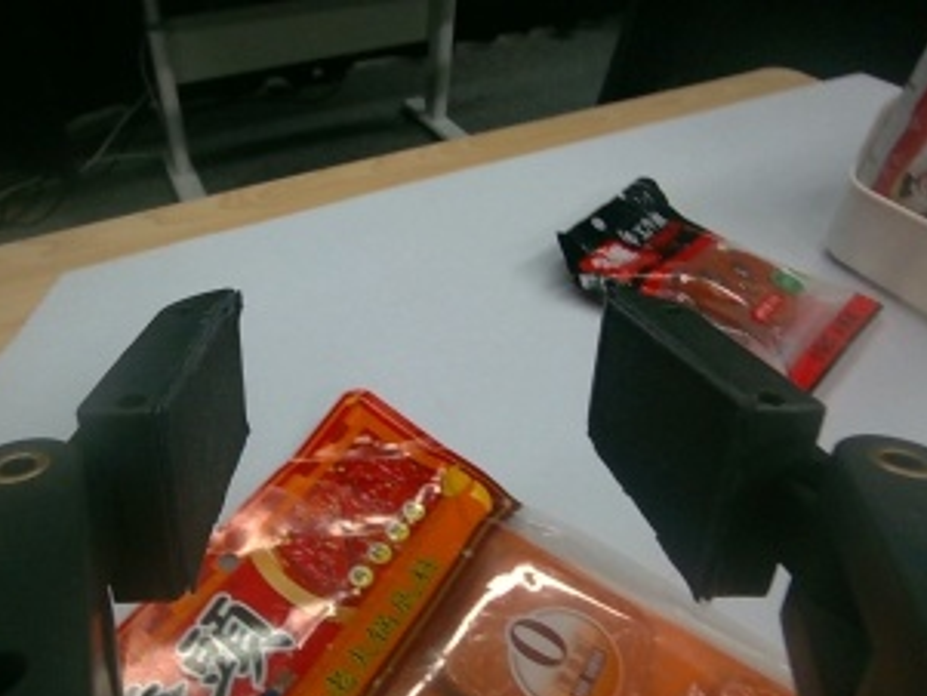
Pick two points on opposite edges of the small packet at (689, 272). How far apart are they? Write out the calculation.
Actual size ≈ 15.0 cm
Opposite edges: (589, 218), (838, 353)
Apparent size = sqrt((838 - 589)^2 + (353 - 218)^2) = 283 px
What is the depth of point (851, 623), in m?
0.066
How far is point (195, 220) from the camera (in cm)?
45.6
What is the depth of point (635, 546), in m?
0.260
